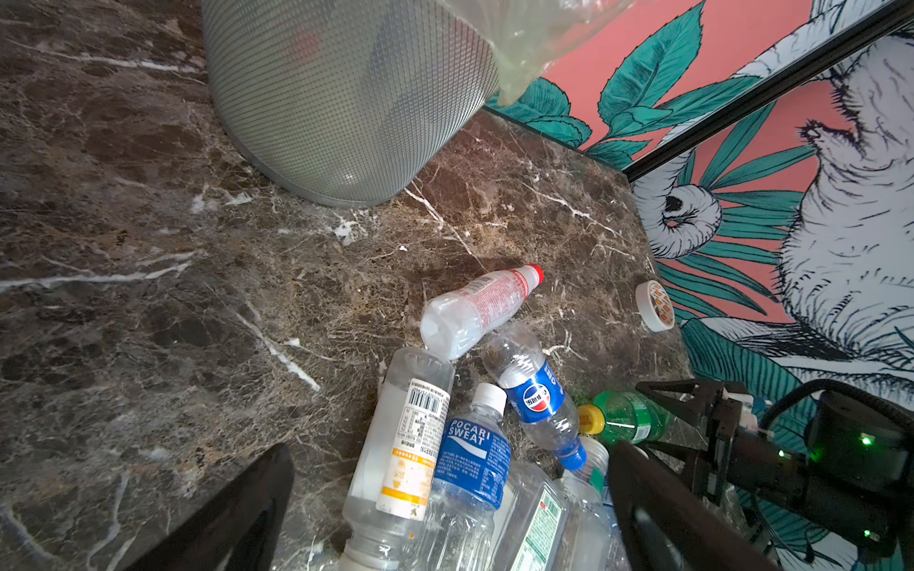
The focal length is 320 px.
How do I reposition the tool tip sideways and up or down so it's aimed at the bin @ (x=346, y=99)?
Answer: 6.2 cm to the left, 9.0 cm up.
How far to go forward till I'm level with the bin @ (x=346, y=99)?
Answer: 17.1 cm.
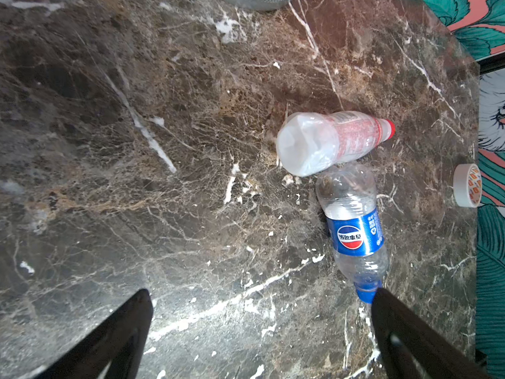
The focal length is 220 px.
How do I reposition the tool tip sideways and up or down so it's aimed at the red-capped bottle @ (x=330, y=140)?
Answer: 6.5 cm to the right, 2.2 cm up.
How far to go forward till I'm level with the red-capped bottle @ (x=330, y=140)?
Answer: 13.0 cm.
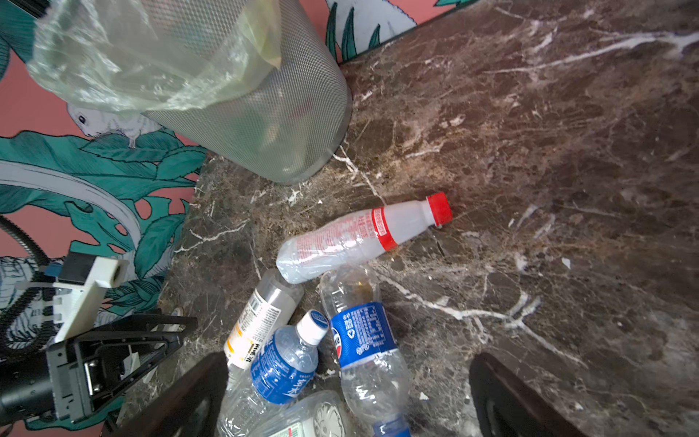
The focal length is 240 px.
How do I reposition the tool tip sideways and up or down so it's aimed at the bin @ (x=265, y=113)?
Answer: 9.5 cm to the left, 6.9 cm up.
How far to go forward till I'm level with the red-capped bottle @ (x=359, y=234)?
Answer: 16.6 cm.
